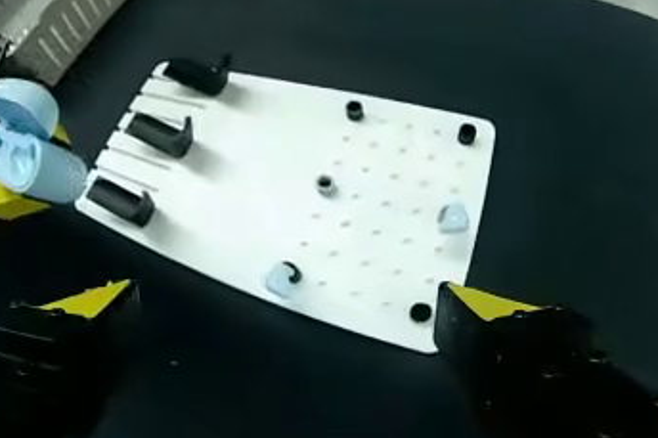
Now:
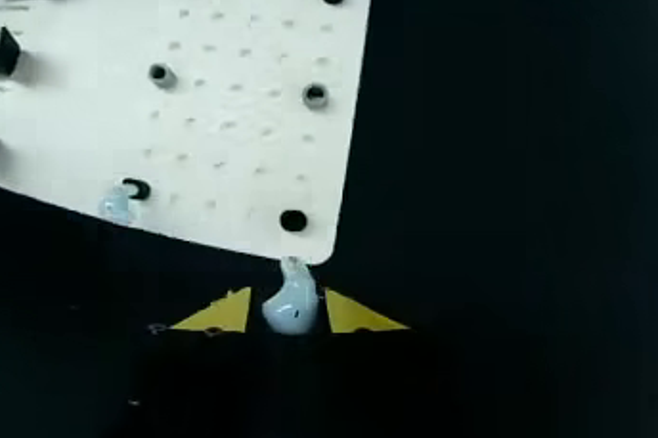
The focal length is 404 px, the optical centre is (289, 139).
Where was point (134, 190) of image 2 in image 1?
[291, 273]
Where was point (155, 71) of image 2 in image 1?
[321, 181]
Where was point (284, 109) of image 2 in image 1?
[421, 225]
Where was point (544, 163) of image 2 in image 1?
[622, 280]
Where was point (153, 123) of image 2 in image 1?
[313, 222]
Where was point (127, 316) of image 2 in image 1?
[251, 379]
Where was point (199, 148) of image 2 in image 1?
[349, 247]
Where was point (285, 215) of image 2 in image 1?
[415, 308]
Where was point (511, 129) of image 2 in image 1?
[597, 251]
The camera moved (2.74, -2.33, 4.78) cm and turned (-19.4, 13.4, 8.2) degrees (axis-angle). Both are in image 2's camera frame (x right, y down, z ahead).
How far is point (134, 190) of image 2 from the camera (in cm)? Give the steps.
Same point in image 1: (291, 273)
Lens distortion: too large to triangulate
Depth ≈ 18.3 cm
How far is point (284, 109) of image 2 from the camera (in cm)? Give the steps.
Same point in image 1: (421, 225)
Lens distortion: too large to triangulate
Depth ≈ 19.8 cm
